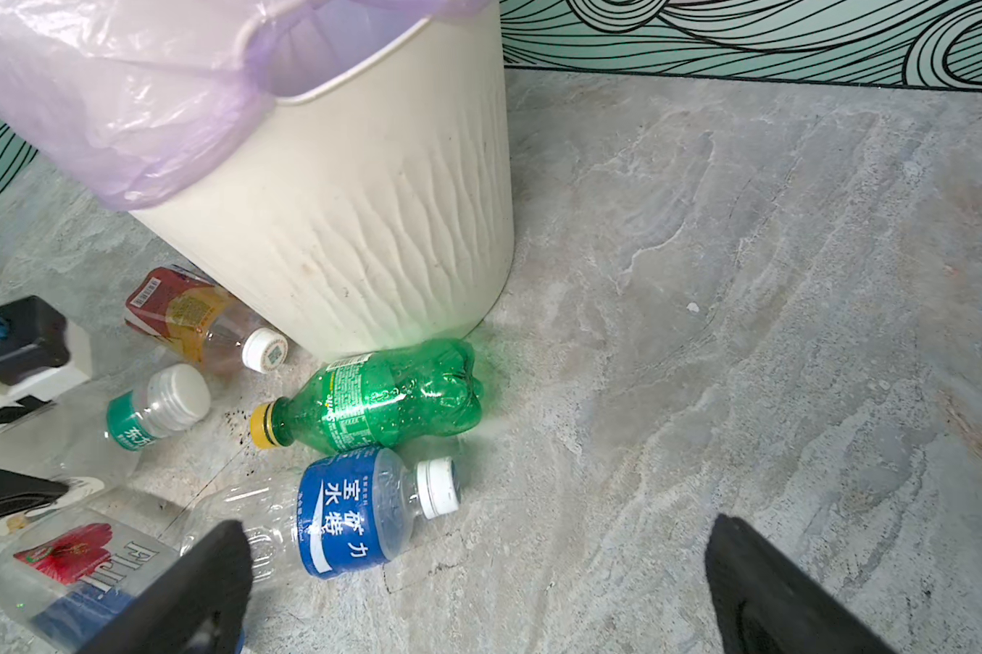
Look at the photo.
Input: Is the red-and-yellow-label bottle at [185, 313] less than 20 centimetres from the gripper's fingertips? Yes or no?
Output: no
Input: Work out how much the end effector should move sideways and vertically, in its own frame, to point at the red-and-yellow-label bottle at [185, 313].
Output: left by 21.9 centimetres / down by 11.2 centimetres
